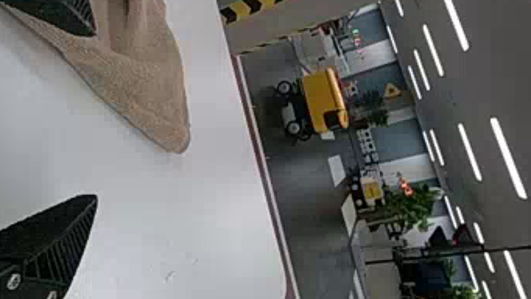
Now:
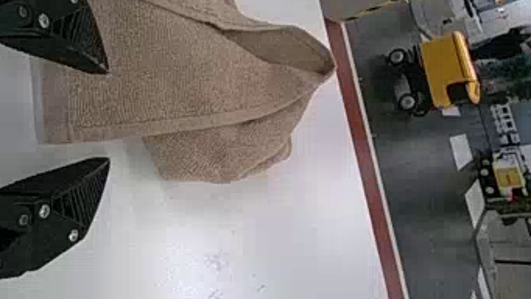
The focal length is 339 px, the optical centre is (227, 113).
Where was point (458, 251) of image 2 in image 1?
[338, 258]
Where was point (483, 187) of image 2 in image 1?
[354, 200]
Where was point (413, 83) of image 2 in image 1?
[297, 111]
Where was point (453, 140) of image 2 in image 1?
[331, 161]
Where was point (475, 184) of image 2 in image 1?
[348, 198]
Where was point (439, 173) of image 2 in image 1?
[320, 190]
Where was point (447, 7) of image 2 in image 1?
[321, 47]
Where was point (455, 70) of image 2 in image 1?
[329, 100]
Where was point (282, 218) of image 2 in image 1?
[208, 212]
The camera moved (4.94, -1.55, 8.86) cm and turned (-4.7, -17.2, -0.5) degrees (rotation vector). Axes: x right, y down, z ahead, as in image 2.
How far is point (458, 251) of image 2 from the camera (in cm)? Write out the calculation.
Match in image 1: (338, 258)
Lens distortion: small
With the camera's turn undone = (338, 258) rotated by (4.7, 17.2, 0.5) degrees = (459, 248)
Shift in y = 248 − 251 = -3 px, too small to triangulate
Depth by eye ≈ 435.7 cm
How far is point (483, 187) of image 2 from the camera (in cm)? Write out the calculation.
Match in image 1: (354, 200)
Lens distortion: small
With the camera's turn undone = (354, 200) rotated by (4.7, 17.2, 0.5) degrees = (484, 185)
Shift in y = 185 − 187 = -2 px, too small to triangulate
Depth by eye ≈ 713.7 cm
